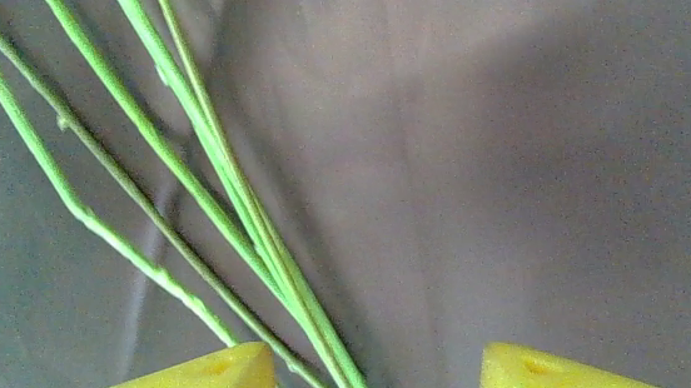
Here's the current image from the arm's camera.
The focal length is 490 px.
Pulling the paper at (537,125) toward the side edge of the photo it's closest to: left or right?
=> Right
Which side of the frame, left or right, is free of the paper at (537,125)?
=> Left
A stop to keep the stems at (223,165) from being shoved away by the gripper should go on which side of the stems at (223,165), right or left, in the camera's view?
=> Left
